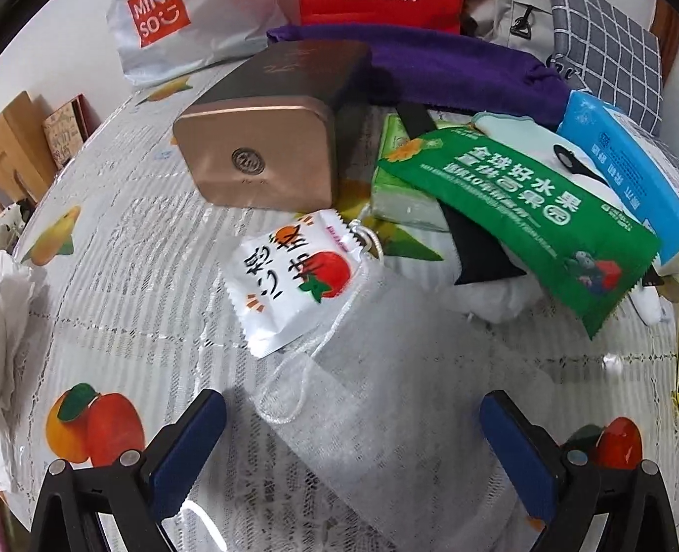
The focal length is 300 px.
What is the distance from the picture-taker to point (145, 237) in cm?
15.7

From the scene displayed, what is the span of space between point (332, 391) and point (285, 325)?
0.108 feet

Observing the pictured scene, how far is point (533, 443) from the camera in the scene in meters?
0.063

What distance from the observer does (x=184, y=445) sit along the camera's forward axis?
0.234 ft

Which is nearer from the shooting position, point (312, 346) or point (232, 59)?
point (312, 346)

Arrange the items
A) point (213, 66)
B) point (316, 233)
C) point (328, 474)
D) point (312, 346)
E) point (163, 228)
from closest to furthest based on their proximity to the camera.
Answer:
point (328, 474), point (312, 346), point (316, 233), point (163, 228), point (213, 66)

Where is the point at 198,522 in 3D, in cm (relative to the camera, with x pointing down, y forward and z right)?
(9.3, 8.0, -5.7)

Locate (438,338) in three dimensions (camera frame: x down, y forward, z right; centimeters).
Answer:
(2.5, 11.8, 4.0)

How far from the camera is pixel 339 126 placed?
127mm

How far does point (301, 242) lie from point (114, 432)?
0.127m

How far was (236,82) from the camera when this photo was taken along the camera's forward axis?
0.424ft

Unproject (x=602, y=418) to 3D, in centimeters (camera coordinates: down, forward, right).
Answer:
(6.4, 9.1, 12.5)

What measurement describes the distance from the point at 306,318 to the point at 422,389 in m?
0.055

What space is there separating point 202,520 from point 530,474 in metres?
0.117

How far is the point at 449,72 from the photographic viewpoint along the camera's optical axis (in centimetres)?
19.1

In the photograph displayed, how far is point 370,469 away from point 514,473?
5.1 centimetres

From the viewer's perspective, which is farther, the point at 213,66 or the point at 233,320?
the point at 213,66

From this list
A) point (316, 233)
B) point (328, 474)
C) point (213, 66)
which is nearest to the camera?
point (328, 474)

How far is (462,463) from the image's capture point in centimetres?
9.1

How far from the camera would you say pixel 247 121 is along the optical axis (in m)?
0.115

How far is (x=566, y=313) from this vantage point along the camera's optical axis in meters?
0.120

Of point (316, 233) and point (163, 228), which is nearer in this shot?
point (316, 233)

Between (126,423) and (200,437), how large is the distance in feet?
0.183
